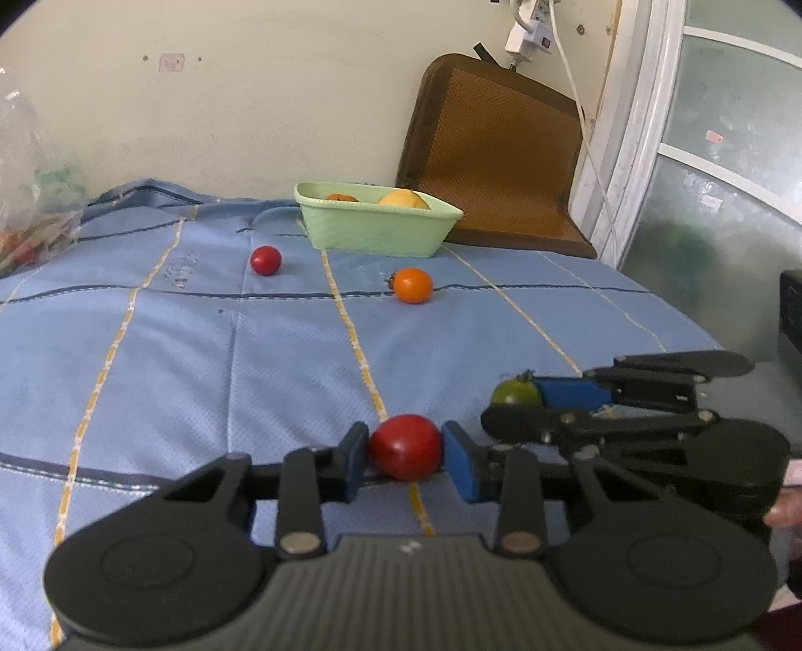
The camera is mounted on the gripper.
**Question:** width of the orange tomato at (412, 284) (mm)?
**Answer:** roughly 32mm

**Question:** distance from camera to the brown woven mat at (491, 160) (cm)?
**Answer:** It's 54.0cm away.

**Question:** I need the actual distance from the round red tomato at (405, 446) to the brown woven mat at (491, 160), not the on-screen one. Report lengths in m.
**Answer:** Best guess: 0.537m.

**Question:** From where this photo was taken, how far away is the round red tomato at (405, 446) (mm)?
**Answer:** Estimated at 140mm.

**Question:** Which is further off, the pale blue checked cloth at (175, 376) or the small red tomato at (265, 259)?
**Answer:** I'd go with the small red tomato.

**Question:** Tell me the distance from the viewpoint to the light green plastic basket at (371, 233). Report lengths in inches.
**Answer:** I'd estimate 13.5in.

